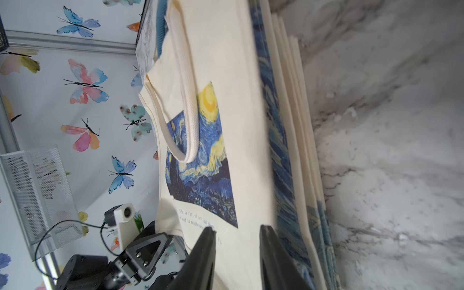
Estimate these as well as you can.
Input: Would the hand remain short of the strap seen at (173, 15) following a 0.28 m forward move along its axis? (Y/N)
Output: N.
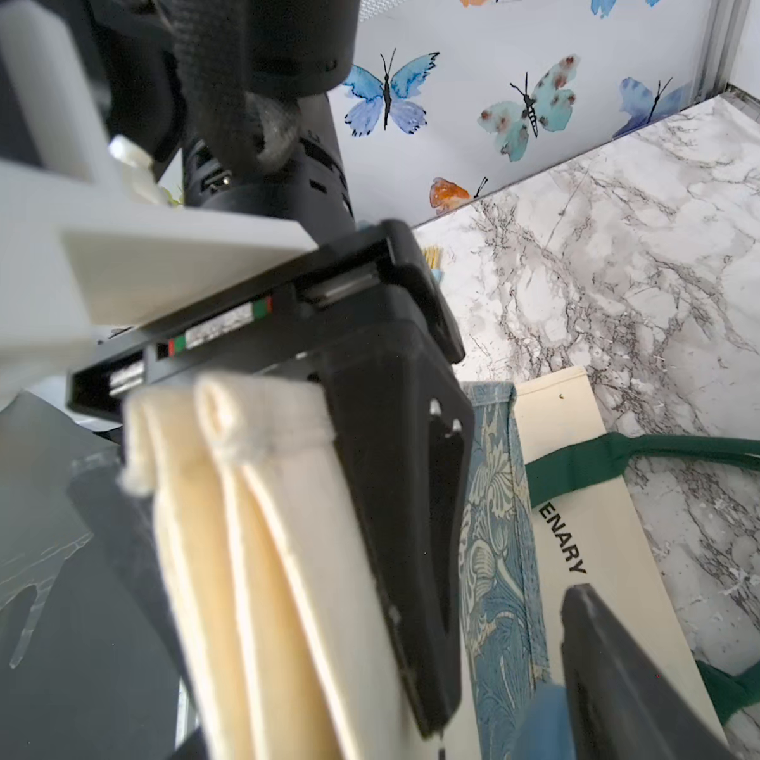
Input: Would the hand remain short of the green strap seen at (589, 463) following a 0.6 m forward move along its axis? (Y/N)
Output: N.
